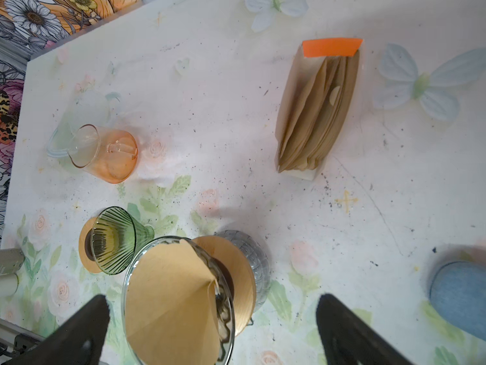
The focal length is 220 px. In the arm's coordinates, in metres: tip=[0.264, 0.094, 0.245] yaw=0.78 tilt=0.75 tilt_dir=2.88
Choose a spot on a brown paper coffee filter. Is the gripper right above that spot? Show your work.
Brown paper coffee filter: at (174, 303)
Spot straight below the gripper: (283, 245)
Offset right in the image ≈ -0.088 m
Offset up in the image ≈ -0.041 m
Image right, in the arm's axes = (cos(yaw), sin(yaw)) = (cos(0.78), sin(0.78)) = (0.711, 0.703)
Image up, in the arm's axes = (-sin(yaw), cos(yaw)) = (-0.703, 0.711)
Move = offset right × image right + offset up × image up = -0.088 × (0.711, 0.703) + (-0.041) × (-0.703, 0.711) = (-0.034, -0.091) m
Goal = tip + move = (0.264, 0.094) + (-0.034, -0.091) = (0.230, 0.003) m
Distance to move = √((-0.034)² + (-0.091)²) = 0.097 m
Lined up (within 0.02 m)? 0.097 ≥ 0.02, so no
